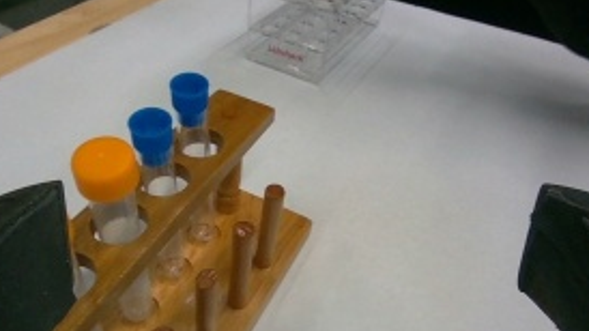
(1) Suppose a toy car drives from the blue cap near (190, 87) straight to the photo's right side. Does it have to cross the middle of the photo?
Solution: yes
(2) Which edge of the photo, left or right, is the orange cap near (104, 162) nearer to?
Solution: left
